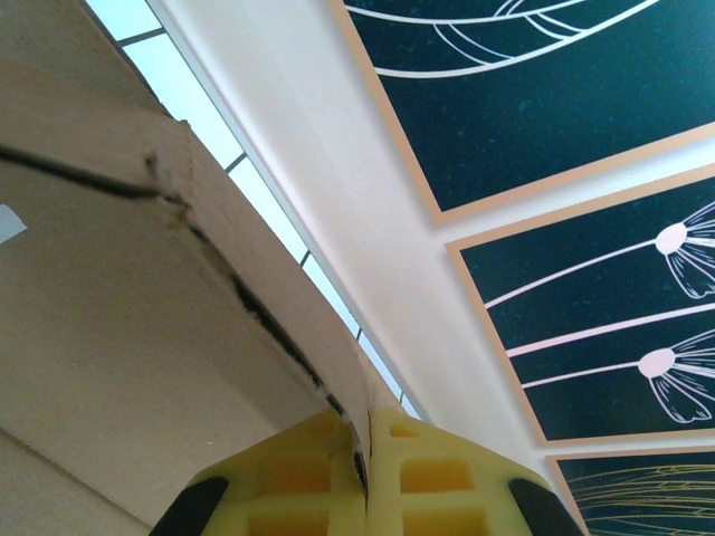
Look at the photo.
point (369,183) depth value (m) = 0.39
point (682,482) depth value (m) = 0.54
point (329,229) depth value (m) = 0.42
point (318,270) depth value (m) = 0.40
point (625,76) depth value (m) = 0.30
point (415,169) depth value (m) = 0.37
